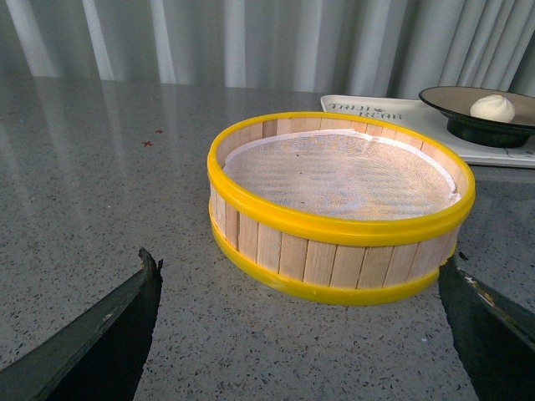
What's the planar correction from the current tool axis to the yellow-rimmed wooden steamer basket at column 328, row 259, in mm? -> Right 30mm / down 64mm.
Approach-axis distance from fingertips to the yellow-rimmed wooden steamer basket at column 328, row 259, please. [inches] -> Roughly 3.4in.
